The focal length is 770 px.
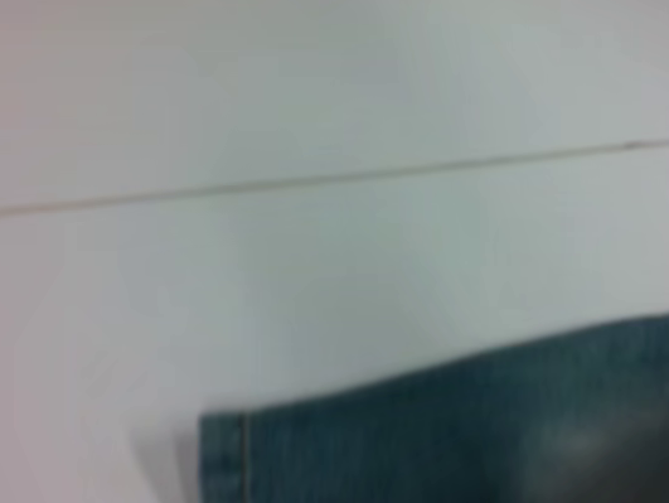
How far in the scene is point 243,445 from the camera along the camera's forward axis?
0.940 ft

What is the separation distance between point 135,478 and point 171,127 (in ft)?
0.660

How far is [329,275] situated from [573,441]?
129 mm

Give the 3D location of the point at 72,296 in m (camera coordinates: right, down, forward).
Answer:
(-0.110, 0.019, 0.319)

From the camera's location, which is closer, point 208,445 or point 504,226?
point 208,445

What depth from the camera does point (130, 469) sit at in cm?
27.5

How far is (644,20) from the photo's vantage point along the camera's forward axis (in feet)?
2.111

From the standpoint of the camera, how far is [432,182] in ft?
1.404

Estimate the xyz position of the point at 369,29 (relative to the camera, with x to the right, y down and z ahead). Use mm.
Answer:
(24, -151, 524)

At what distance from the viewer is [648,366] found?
0.375 metres

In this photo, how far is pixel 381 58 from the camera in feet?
1.652

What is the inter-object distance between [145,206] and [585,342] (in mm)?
220

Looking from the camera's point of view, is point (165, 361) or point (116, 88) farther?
point (116, 88)

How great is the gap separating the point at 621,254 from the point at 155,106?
0.267 metres

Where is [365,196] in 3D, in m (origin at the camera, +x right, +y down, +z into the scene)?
(0.017, -0.029, 0.406)

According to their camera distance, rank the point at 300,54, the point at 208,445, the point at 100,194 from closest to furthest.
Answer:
1. the point at 208,445
2. the point at 100,194
3. the point at 300,54

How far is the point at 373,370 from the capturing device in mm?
331

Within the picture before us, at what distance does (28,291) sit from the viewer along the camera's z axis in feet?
1.048

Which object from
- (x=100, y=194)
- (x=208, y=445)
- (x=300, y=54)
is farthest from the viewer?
(x=300, y=54)

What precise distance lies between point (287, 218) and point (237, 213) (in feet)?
0.083

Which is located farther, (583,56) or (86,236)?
(583,56)

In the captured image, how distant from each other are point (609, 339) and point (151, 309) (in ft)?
0.710

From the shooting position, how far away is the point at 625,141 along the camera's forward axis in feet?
1.671
